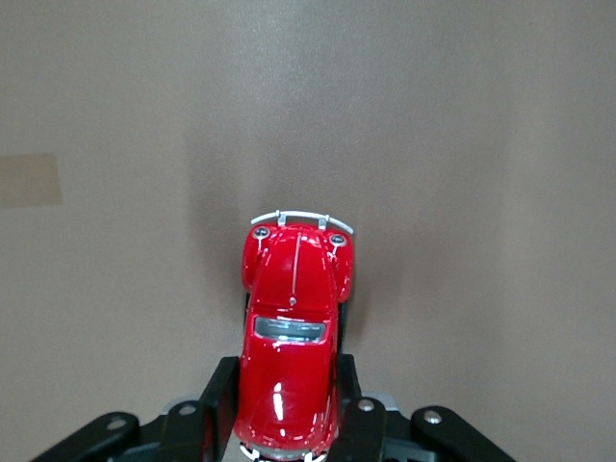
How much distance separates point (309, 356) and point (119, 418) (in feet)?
0.20

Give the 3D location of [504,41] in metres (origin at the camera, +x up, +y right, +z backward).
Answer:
(0.080, 0.080, -0.152)

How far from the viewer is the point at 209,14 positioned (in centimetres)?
15.4

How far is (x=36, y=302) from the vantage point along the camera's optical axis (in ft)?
0.56

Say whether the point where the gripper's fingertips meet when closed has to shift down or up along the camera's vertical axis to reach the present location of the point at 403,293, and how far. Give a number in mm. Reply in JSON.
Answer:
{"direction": "up", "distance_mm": 36}

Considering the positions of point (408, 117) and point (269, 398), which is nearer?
point (269, 398)

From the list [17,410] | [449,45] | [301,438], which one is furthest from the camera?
[17,410]

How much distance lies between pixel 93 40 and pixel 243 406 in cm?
16.2

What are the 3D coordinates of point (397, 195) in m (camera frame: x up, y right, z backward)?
(0.017, 0.037, -0.161)

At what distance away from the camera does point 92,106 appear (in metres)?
0.16

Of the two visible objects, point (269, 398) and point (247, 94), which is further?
point (247, 94)

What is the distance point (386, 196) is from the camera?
161mm

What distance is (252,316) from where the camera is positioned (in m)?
0.14

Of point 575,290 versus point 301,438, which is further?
point 575,290

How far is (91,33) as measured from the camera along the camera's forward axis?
15.7 cm

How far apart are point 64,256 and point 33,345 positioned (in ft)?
0.15

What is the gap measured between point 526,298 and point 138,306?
17.6 centimetres

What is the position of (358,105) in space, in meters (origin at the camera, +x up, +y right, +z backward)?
(0.055, 0.020, -0.157)

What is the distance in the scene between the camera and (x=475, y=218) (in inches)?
6.35

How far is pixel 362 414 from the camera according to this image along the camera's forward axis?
0.11 metres

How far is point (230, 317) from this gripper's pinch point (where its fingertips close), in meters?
0.04

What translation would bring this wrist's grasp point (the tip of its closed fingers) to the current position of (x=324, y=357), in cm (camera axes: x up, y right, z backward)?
(1.8, 1.5, 2.9)

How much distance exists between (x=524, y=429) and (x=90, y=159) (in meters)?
0.23

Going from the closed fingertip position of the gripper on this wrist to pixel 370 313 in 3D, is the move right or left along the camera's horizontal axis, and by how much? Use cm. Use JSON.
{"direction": "right", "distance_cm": 3.7}

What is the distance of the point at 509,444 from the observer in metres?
0.17

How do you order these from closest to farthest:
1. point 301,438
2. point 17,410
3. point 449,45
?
point 301,438 → point 449,45 → point 17,410

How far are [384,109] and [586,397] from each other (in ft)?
0.53
